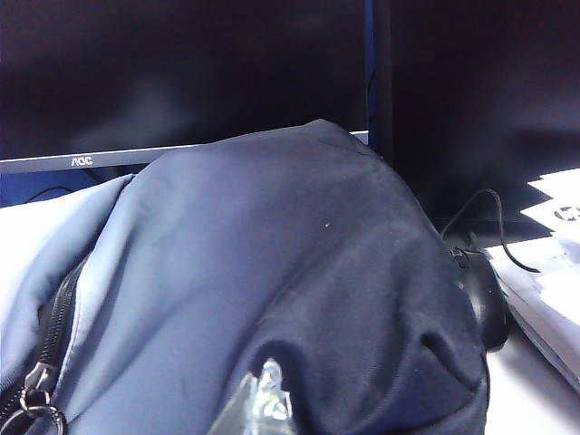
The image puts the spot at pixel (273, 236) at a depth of 24.3 centimeters.
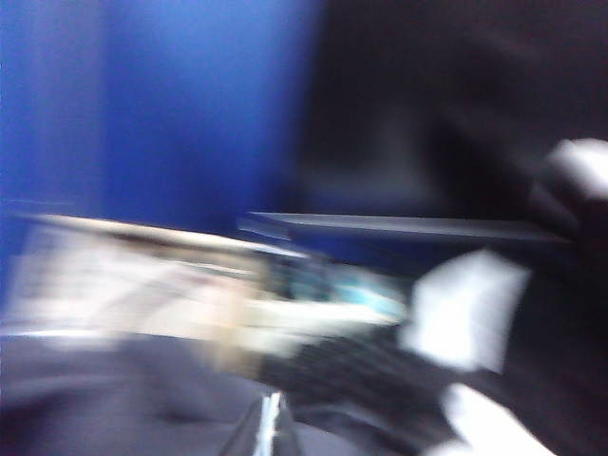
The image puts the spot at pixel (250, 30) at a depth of 48.8 centimeters.
